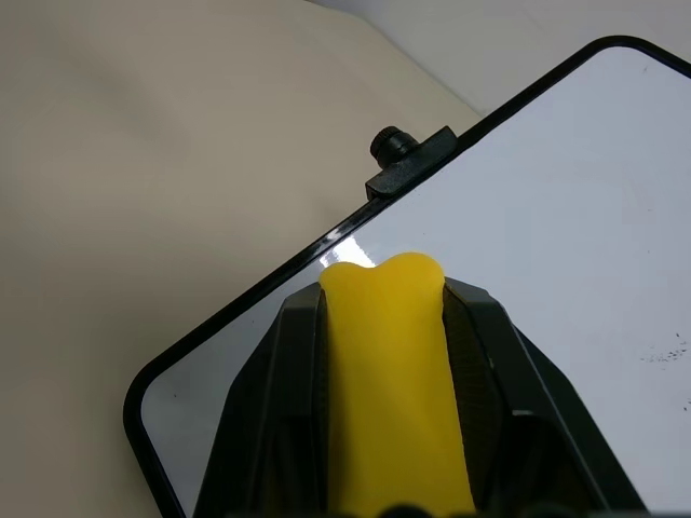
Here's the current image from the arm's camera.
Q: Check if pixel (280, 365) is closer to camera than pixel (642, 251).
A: yes
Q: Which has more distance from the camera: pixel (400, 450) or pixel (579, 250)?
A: pixel (579, 250)
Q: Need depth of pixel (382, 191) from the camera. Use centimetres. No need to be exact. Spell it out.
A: thirteen centimetres
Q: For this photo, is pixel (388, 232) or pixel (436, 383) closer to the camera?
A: pixel (436, 383)
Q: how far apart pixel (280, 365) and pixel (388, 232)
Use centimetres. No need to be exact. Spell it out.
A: seven centimetres
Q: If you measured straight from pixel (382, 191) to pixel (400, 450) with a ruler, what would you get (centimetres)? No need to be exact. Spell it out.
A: eight centimetres
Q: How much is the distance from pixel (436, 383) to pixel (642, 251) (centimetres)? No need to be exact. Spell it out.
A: eight centimetres
